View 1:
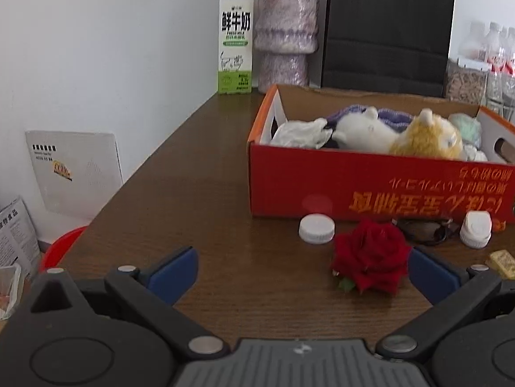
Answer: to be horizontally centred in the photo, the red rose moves left.
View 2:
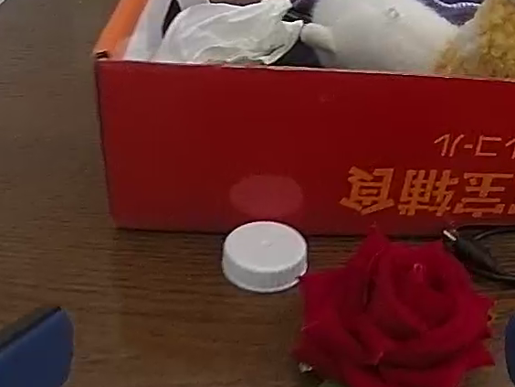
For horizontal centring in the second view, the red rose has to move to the left.
